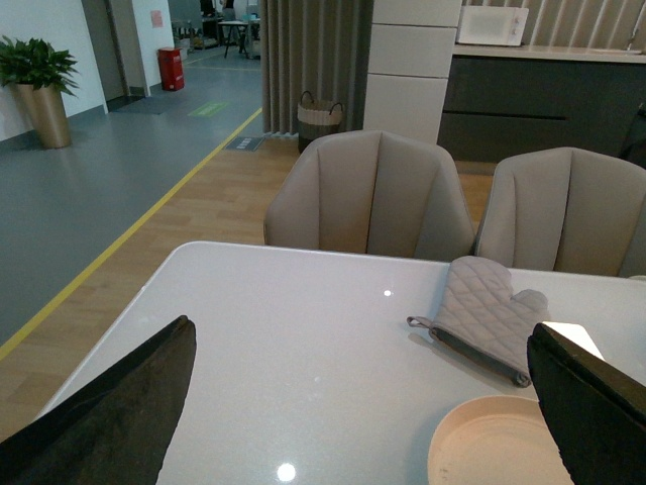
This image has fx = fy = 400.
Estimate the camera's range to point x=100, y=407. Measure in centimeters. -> Around 6.7 cm.
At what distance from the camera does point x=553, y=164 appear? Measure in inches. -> Around 33.5 in.
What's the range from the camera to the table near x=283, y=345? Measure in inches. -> Around 22.8 in.
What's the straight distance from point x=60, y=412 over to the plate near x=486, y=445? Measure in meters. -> Around 0.472 m.
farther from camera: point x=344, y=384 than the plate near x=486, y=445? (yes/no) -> Yes.
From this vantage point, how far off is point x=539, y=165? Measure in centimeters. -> Around 85.1 cm.
